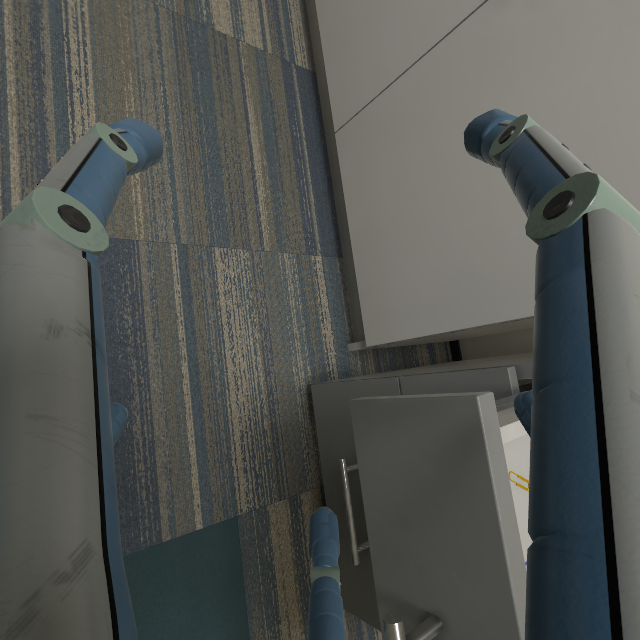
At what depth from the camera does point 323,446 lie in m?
0.780

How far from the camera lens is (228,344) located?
0.762 metres

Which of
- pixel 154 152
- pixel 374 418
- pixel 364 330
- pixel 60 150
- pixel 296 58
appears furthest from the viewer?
pixel 296 58

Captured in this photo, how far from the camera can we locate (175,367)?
69.6 centimetres

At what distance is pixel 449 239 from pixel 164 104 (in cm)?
59.8

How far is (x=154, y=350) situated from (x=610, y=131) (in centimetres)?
72.9

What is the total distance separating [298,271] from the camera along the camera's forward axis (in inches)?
35.19

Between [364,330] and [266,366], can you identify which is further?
[364,330]

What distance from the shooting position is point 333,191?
1.004 m

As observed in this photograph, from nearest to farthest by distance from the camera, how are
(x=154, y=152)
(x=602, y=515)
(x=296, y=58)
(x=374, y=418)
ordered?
1. (x=602, y=515)
2. (x=154, y=152)
3. (x=374, y=418)
4. (x=296, y=58)

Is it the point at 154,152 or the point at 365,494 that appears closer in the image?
the point at 154,152

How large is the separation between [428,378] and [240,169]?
0.586 metres

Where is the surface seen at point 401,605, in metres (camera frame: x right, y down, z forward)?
(0.058, 0.202, 0.284)

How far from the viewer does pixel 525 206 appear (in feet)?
0.270

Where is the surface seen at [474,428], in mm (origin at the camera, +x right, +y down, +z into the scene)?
(90, 64, 235)

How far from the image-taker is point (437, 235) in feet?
2.333

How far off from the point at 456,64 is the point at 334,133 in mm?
378

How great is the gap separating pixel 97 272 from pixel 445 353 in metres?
1.168

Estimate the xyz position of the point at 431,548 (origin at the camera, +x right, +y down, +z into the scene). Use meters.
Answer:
(0.073, 0.149, 0.262)

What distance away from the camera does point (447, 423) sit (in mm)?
249

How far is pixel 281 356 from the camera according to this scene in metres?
0.828

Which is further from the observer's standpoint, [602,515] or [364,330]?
[364,330]

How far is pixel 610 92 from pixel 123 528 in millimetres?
900
